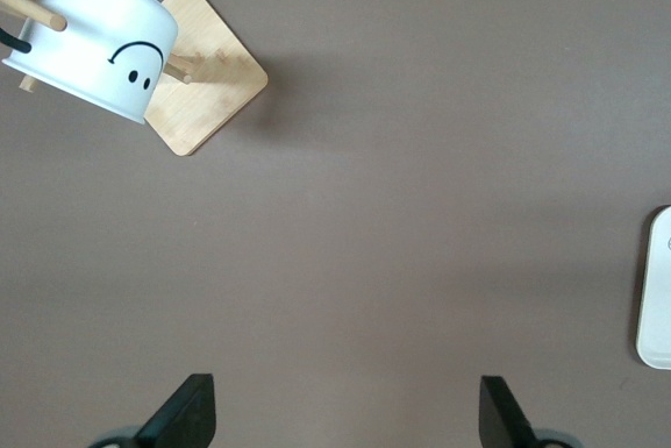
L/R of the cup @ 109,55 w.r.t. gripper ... left
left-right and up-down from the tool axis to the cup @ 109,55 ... left by 17.4 centimetres / up by 16.9 centimetres
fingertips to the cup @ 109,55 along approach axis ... 16.0 centimetres
